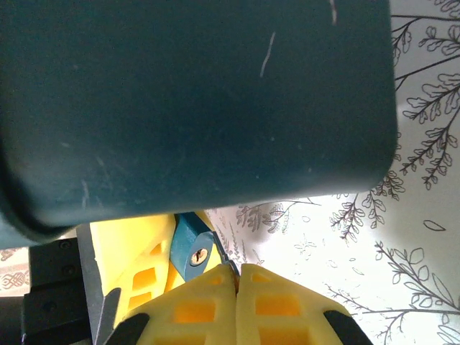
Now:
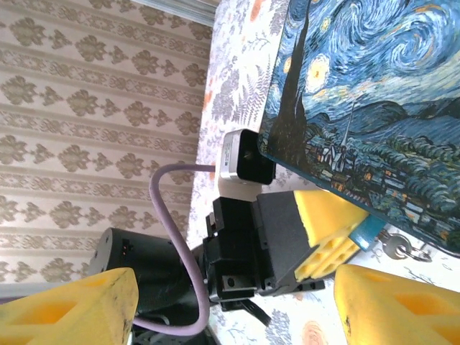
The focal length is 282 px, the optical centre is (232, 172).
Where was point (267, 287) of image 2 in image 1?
moved
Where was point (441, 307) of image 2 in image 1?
on the gripper
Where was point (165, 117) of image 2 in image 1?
hidden
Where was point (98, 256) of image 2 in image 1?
out of view
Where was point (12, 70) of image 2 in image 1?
out of view
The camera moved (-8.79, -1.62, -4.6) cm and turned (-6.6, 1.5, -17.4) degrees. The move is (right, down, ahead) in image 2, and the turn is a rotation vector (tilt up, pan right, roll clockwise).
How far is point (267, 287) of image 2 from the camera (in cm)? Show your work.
Match in image 1: it moved, so can't triangulate
Depth ≈ 18.0 cm
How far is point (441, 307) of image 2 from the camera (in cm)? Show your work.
Match in image 1: it moves with the camera, so can't triangulate
Depth ≈ 6.7 cm
